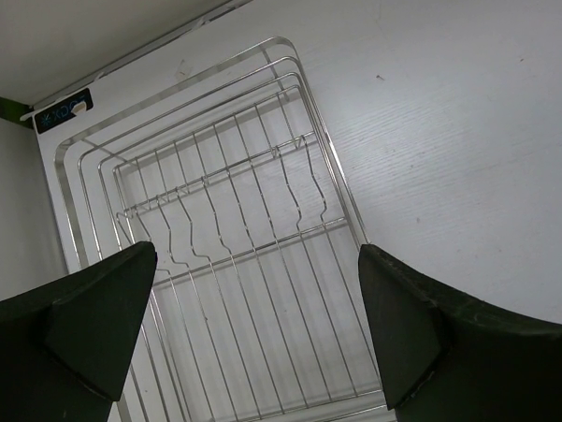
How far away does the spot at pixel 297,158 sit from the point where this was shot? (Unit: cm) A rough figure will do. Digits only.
46
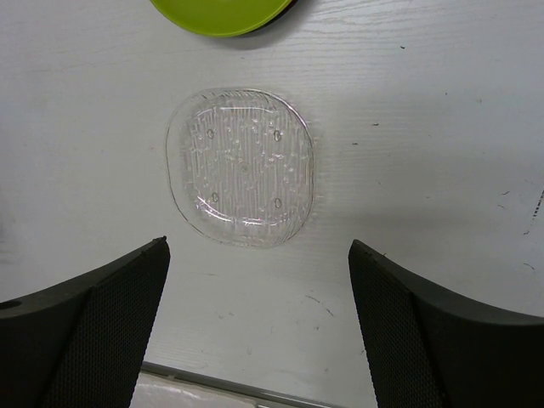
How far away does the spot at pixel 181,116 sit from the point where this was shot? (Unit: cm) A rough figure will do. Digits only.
32
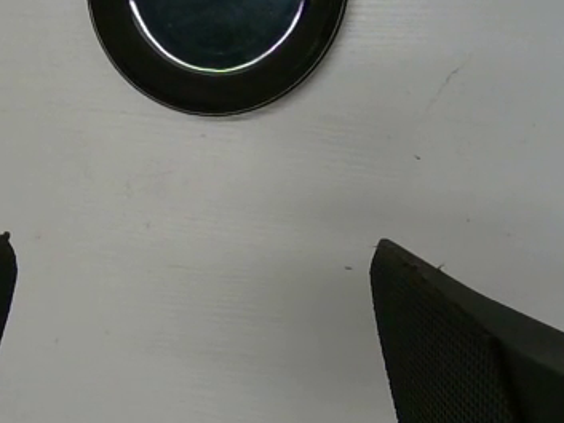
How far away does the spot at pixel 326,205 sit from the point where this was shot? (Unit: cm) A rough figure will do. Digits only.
38
